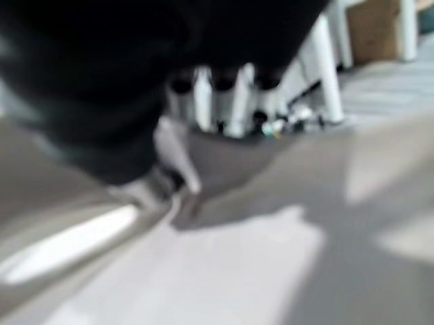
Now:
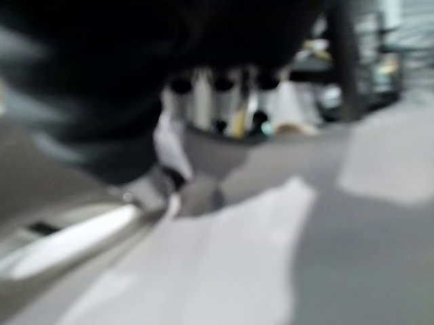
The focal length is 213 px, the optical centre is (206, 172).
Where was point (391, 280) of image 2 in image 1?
out of view
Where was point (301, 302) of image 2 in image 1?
out of view
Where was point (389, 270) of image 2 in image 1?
out of view
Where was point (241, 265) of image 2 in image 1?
out of view
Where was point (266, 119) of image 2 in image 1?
on the gripper
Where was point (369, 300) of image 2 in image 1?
out of view
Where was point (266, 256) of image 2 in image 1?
out of view
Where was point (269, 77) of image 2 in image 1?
on the gripper
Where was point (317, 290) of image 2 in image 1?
out of view
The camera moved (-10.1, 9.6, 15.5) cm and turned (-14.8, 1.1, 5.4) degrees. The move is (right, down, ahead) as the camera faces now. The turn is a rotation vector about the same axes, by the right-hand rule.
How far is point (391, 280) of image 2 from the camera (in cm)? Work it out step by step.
Match in image 1: out of view, so can't triangulate
Depth by eye ≈ 7.2 cm
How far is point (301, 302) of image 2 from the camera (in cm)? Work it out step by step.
Match in image 1: out of view, so can't triangulate
Depth by eye ≈ 7.4 cm
